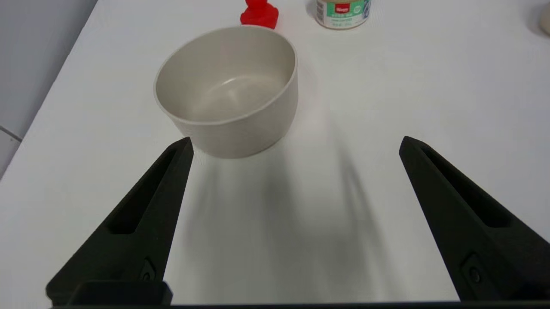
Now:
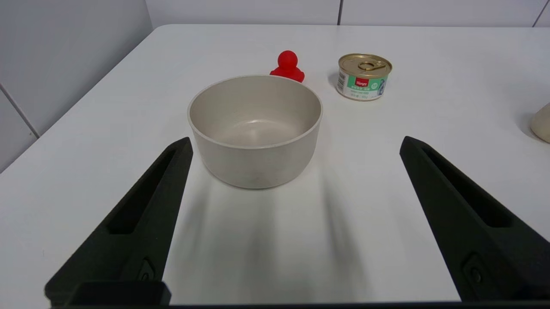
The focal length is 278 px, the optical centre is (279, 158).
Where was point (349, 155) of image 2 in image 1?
[336, 99]
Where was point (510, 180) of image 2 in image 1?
[512, 95]
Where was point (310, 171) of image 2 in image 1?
[297, 125]
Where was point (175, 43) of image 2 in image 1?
out of view
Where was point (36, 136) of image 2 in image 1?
[18, 140]
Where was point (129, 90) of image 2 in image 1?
[97, 68]
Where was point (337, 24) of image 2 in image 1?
out of view
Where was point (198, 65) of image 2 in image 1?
[162, 22]
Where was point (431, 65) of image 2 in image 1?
out of view
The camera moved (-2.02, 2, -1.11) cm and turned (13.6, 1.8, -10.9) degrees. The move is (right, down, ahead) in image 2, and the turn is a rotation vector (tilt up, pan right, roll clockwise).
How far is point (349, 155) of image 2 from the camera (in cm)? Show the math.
Match in image 1: (336, 99)
Lens distortion: small
With the camera's turn undone = (336, 99) rotated by (-13.6, -1.8, 10.9) degrees = (330, 176)
Disparity in y = 176 - 155 = 21 px
Pixels from centre = 176 - 158 = 18 px
Depth = (focal length × move down - pixels from centre × move ahead) / disparity = (278 × 2 - 18 × (-1.11)) / 21 = (556 - (-19.98)) / 21 = 575.98 / 21 = 27.4 cm
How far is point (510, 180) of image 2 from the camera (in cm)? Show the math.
Match in image 1: (512, 95)
Lens distortion: small
With the camera's turn undone = (512, 95) rotated by (-13.6, -1.8, 10.9) degrees = (497, 205)
Disparity in y = 205 - 180 = 25 px
Pixels from centre = 205 - 158 = 47 px
Depth = (focal length × move down - pixels from centre × move ahead) / disparity = (278 × 2 - 47 × (-1.11)) / 25 = (556 - (-52.17)) / 25 = 608.17 / 25 = 24.3 cm
